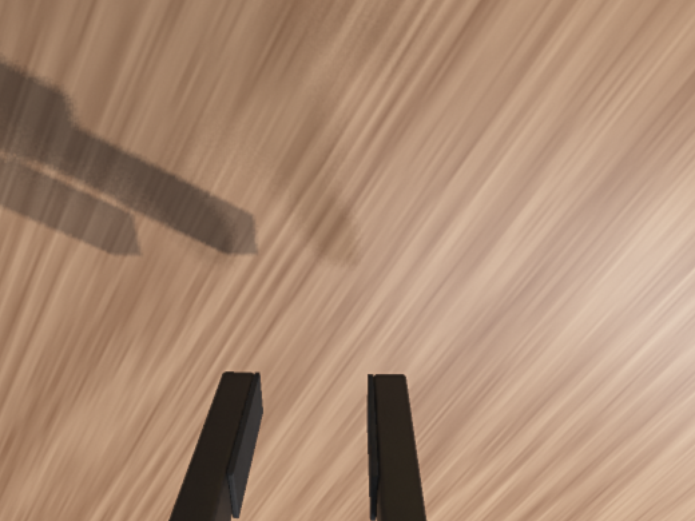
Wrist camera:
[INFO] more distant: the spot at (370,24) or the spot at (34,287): The spot at (34,287)
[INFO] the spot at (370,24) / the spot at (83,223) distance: 12 cm
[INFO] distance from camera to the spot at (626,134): 17 cm
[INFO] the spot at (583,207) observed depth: 18 cm
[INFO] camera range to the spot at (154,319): 20 cm
